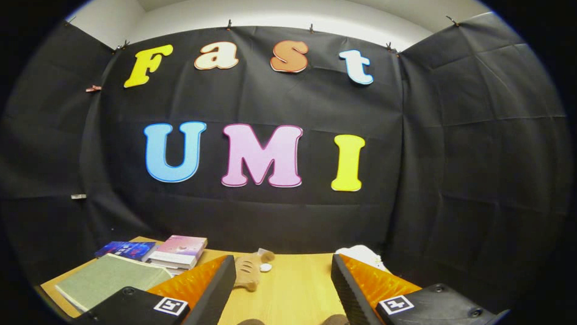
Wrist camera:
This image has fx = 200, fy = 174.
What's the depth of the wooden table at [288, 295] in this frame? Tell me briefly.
It's 45.9 cm away.
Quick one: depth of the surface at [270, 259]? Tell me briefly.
Roughly 65.9 cm from the viewpoint.
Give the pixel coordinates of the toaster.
No toaster in view, so I can't say.
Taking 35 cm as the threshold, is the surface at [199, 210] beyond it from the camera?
Yes.
